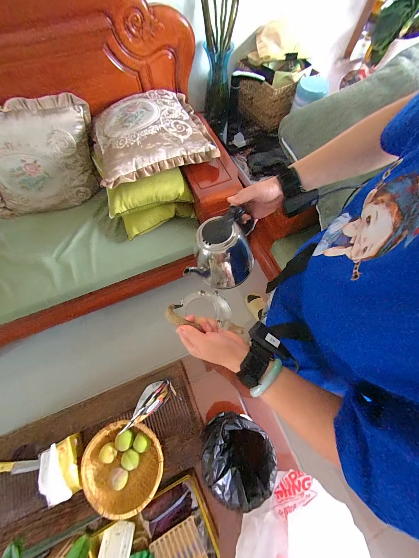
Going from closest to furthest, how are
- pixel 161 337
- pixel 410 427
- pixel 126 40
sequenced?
pixel 410 427
pixel 126 40
pixel 161 337

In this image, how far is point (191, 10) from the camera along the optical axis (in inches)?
36.91

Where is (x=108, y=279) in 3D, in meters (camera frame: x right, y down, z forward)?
(-0.430, 0.003, 0.929)

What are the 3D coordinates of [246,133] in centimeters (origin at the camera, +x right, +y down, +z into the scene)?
(17.9, -71.5, 107.3)

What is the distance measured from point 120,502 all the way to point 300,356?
2.055 ft

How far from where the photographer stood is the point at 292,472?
0.632 meters

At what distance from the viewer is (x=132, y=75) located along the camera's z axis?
0.917 metres

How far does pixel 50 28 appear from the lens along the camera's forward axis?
0.699 meters

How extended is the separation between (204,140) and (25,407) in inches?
72.65

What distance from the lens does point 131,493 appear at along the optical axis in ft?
1.929

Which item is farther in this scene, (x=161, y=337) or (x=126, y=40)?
(x=161, y=337)

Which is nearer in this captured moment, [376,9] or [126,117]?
[126,117]

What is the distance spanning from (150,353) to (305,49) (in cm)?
217.6

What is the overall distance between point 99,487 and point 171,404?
0.268 metres

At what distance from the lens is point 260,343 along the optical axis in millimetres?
355

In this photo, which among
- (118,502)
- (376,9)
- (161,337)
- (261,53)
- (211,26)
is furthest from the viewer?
(161,337)

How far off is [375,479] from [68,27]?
4.050 ft

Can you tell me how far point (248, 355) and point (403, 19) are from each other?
165.3 centimetres

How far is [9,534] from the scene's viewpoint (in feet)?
1.937

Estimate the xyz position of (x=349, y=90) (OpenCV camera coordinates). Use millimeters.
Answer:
(464, -626, 727)

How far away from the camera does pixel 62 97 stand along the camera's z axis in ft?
2.641

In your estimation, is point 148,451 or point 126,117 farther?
point 126,117

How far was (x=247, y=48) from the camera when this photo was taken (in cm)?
105.5
